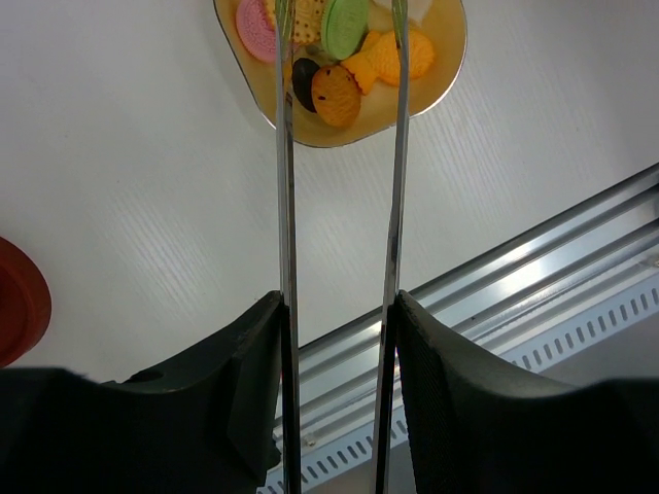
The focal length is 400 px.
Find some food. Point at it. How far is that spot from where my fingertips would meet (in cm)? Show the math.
Where the fingertips would meet: pixel (337, 299), depth: about 14.9 cm
Food: pixel (335, 92), depth: about 26.7 cm
Forward = object depth - fingertip depth = 26.7 - 14.9 = 11.8 cm
Right of the fingertips: about -0.1 cm
Down from the fingertips: about -12.3 cm
Straight-line distance = sqrt(forward^2 + right^2 + down^2) = sqrt(11.8^2 + (-0.1)^2 + (-12.3)^2) = 17.0 cm
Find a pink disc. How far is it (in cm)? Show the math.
Location: (254, 30)
Opposite edges: (241, 38), (270, 26)
Size in the image = sqrt((270 - 241)^2 + (38 - 26)^2) = 31 px
True size: about 2.0 cm
Distance = focal length * true size / size in the image = 400 * 2.0 / 31 = 25.8 cm
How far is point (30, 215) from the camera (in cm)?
29.6
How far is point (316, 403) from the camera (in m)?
0.37
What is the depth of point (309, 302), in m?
0.34
